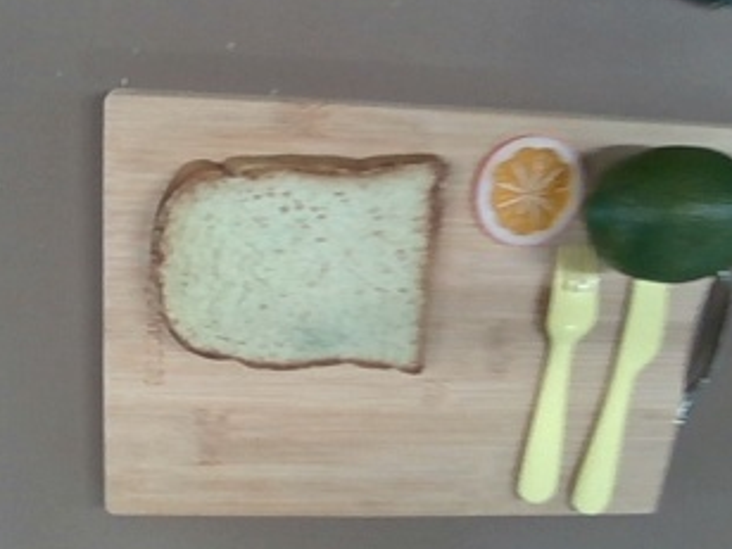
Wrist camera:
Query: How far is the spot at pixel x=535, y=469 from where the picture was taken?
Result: About 54.3 cm.
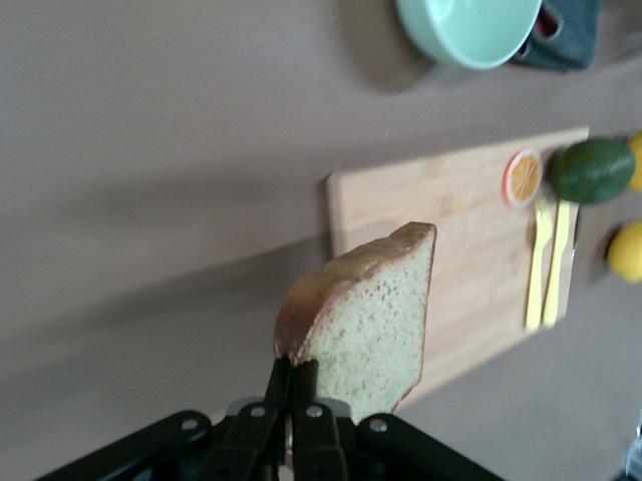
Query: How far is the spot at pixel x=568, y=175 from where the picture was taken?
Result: About 37.2 cm.
